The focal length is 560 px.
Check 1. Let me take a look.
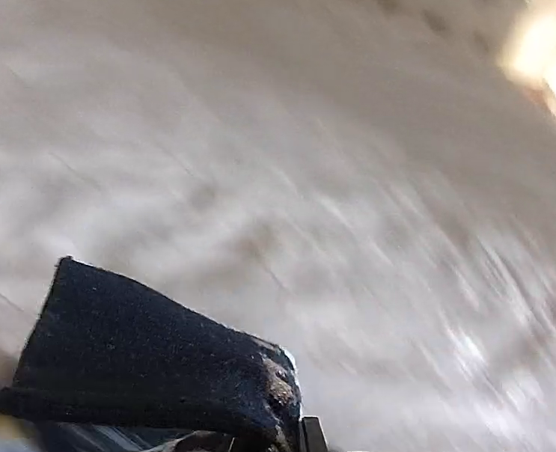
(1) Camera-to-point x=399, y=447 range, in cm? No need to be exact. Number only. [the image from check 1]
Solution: 33
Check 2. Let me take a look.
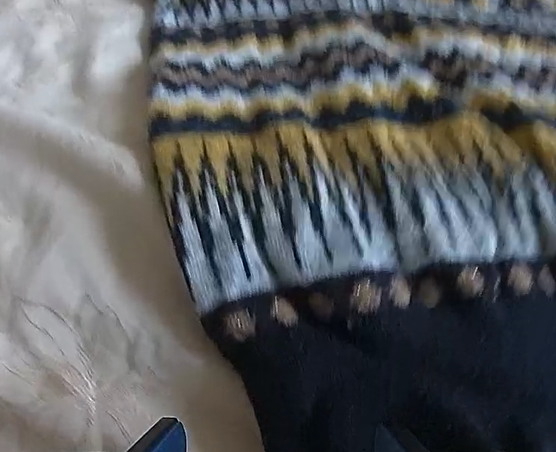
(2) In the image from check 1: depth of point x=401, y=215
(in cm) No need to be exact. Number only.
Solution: 61
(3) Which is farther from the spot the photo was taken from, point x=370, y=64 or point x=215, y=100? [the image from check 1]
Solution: point x=370, y=64
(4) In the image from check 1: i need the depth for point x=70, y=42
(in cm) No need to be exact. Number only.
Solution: 71
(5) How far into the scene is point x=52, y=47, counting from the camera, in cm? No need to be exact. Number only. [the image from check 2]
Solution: 32
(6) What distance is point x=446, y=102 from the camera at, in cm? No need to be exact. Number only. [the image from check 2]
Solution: 26
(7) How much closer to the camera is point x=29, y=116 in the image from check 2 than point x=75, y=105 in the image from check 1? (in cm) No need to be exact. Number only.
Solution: 30
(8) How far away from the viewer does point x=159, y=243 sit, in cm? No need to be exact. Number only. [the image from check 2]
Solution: 22
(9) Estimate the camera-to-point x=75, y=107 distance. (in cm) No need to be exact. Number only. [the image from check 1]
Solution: 56
